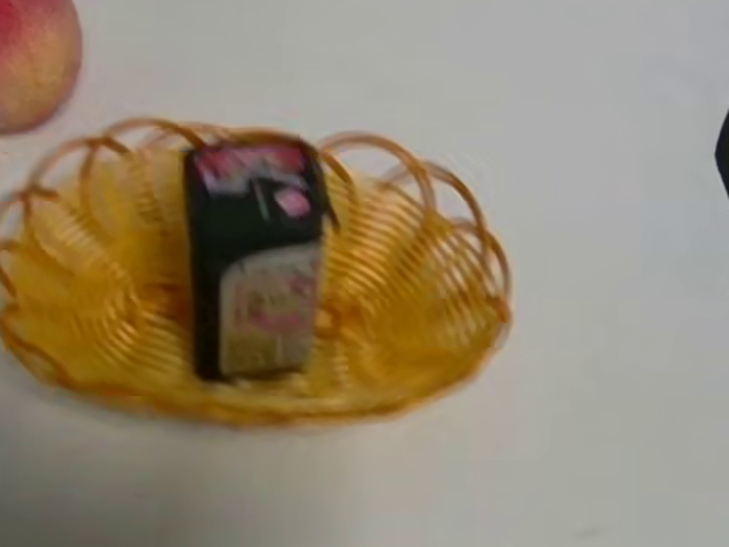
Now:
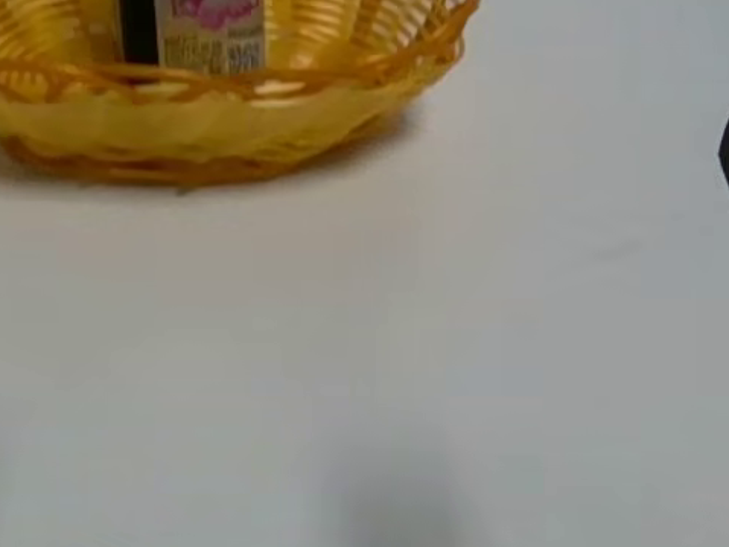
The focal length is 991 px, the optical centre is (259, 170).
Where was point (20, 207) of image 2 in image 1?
[96, 426]
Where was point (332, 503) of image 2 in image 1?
out of view
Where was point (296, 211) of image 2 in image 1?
[326, 454]
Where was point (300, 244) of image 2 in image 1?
[325, 494]
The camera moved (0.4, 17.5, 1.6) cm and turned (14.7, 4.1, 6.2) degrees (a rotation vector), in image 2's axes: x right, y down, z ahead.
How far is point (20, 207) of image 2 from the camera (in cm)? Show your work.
Match in image 1: (96, 426)
Lens distortion: small
Corrected for the turn = (96, 426) rotated by (-14.7, -4.1, -6.2) degrees = (47, 753)
Disparity in y = 753 - 207 = 546 px
Pixels from centre = 753 - 170 = 583 px
Depth = (focal length × move down - pixels from centre × move ahead) / disparity = (991 × 17.5 - 583 × 1.6) / 546 = (17342.5 - 932.8) / 546 = 16409.7 / 546 = 30.1 cm
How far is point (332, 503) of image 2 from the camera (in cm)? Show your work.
Match in image 1: out of view, so can't triangulate
Depth ≈ 22.5 cm
